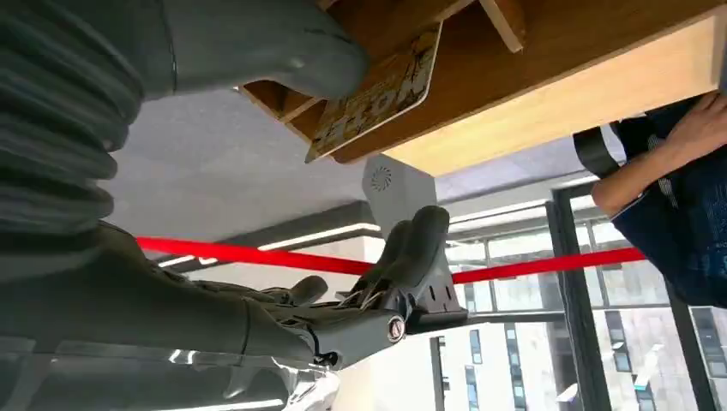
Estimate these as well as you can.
The 3D distance between the spot at (153, 194) and the spot at (616, 110) comes to 9.8 feet.
The estimated distance from the spot at (678, 265) to the spot at (696, 368) is 8.3 feet.
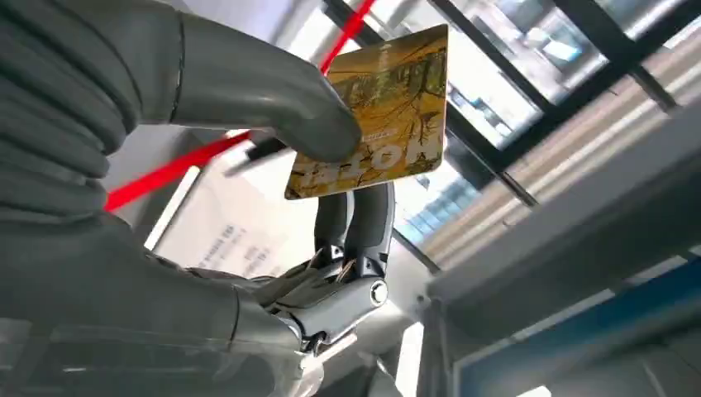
The 3D distance between the spot at (536, 187) and the spot at (545, 54) comes to 4.0 feet.
The estimated distance from the spot at (268, 236) to the spot at (299, 233) is 1.0 feet.
